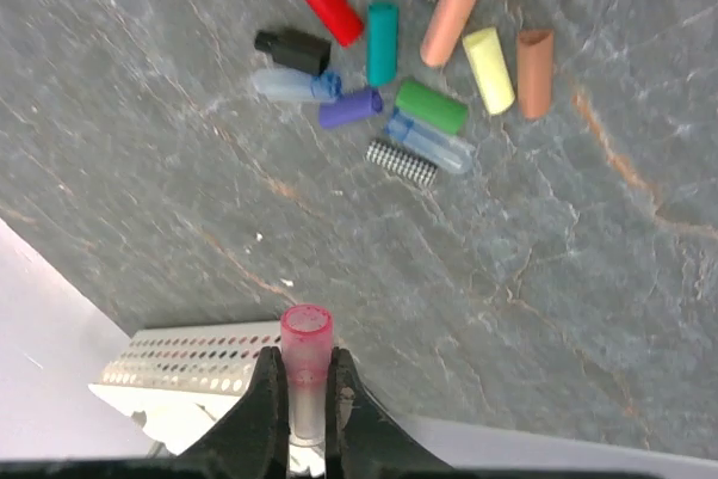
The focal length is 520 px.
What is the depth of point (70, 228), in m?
0.473
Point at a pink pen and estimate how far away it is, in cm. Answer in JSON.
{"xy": [308, 327], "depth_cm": 11.5}
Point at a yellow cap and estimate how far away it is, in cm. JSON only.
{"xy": [483, 50], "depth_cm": 19.3}
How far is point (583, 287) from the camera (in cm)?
27.3
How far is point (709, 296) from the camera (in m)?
0.245
